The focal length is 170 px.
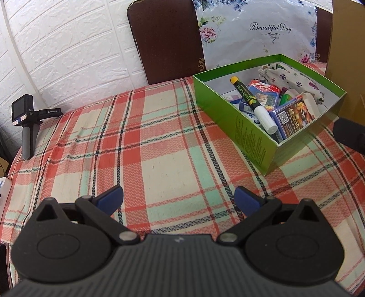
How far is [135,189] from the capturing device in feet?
0.80

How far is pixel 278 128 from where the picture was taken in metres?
0.20

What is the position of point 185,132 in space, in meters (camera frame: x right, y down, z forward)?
(0.015, -0.027, 0.301)

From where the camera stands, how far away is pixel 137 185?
24.8cm

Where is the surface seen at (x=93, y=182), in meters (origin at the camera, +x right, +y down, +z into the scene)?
(-0.144, 0.060, 0.263)

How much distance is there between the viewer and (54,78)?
1.308 feet

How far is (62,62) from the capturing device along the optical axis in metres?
0.37

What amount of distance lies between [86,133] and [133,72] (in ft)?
0.74

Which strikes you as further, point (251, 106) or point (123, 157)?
point (123, 157)

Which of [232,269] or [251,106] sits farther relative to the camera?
[251,106]

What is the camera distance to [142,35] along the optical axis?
0.37 metres

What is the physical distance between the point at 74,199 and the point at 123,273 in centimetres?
26.3

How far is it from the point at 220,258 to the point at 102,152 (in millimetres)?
305

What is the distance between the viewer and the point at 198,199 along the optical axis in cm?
21.5

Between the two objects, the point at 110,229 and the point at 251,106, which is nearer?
the point at 110,229

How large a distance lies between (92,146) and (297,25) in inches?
28.16

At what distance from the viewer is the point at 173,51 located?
1.349 ft
